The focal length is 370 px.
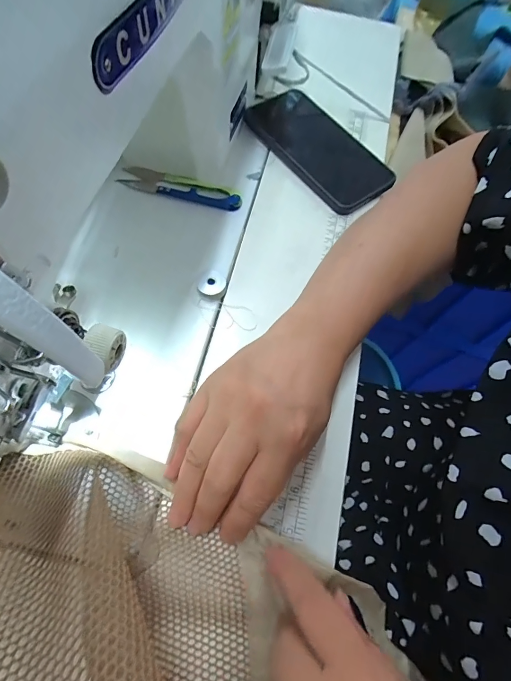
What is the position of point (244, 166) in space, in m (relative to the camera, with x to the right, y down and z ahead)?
(-0.011, -0.176, 0.369)

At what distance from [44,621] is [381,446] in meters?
0.345

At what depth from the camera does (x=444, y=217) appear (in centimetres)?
28.5

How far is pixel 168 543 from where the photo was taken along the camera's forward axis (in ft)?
0.735

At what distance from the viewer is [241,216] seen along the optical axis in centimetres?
34.5

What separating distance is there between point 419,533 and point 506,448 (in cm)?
17.3

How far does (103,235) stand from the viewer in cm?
32.7

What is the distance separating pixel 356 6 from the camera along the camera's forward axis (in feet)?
2.321

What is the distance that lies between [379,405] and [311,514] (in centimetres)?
22.5

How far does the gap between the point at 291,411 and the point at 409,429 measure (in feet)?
0.928

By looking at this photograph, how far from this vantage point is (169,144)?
326mm

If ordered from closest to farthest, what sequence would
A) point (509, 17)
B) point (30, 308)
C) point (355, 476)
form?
point (30, 308), point (355, 476), point (509, 17)

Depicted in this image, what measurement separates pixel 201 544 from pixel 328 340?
0.511 feet

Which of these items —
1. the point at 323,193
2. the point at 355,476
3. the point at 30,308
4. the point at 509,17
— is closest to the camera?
the point at 30,308

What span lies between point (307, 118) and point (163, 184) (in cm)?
18.2

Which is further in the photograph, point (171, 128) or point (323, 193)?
point (323, 193)

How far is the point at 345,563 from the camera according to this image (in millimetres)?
361

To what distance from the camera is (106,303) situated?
11.73 inches

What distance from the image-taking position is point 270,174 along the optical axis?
379 millimetres

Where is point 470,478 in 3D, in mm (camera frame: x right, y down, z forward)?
(131, 84, 223)

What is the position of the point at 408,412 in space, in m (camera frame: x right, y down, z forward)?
(0.183, 0.086, 0.438)

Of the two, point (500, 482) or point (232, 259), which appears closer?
point (500, 482)

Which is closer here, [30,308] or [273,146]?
[30,308]
